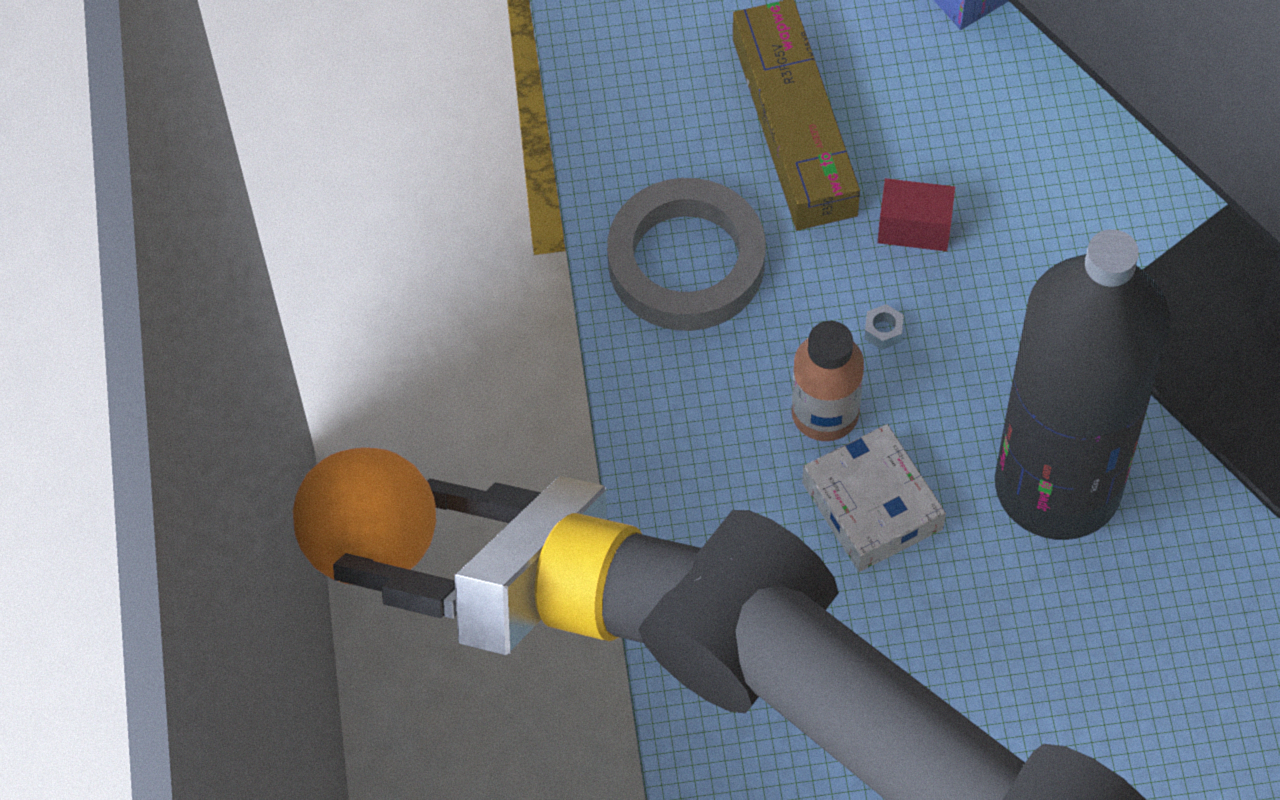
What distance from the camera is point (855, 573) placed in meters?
2.018

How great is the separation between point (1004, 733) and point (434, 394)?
1.110m

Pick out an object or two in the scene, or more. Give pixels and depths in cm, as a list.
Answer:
- box [795,115]: 214.4 cm

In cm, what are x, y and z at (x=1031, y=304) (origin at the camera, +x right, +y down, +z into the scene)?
(24.1, -5.9, 184.0)

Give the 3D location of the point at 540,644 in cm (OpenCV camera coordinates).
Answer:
(-9.4, 23.1, 283.0)

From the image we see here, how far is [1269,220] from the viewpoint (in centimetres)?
196.5

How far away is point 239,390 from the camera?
7.147 ft

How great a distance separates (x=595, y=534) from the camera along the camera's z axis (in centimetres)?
167.5

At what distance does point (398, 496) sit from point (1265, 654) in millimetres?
624

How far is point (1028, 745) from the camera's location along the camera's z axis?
77.11 inches

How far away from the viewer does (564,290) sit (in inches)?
118.44

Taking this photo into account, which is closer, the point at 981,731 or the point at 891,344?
the point at 981,731

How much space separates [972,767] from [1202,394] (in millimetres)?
644

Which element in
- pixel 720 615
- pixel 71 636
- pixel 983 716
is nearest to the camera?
pixel 720 615

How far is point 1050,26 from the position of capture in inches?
80.71

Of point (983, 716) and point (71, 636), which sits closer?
point (983, 716)

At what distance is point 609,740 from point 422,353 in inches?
17.83

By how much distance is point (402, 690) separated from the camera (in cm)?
281.1
